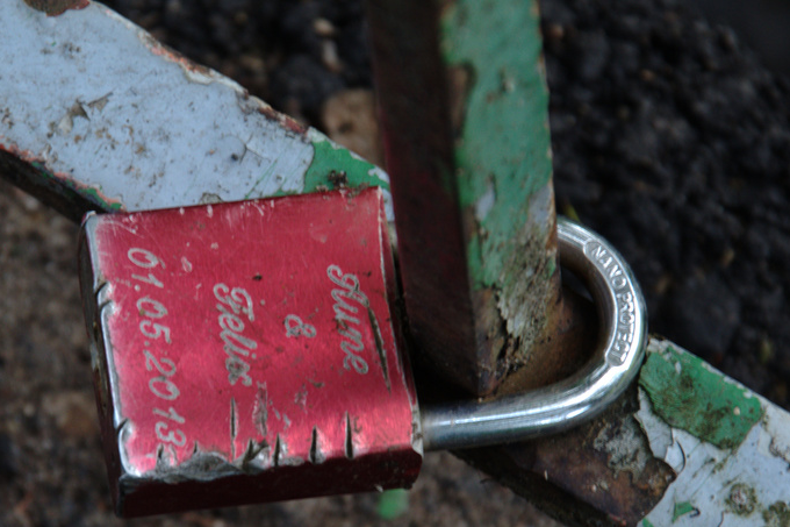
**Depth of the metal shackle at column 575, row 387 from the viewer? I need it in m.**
0.252 m

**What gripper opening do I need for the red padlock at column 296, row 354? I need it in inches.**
1.5 in

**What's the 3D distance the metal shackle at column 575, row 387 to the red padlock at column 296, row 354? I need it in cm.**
3.5 cm

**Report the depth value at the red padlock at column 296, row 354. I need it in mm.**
249 mm

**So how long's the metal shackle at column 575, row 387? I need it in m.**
0.030 m

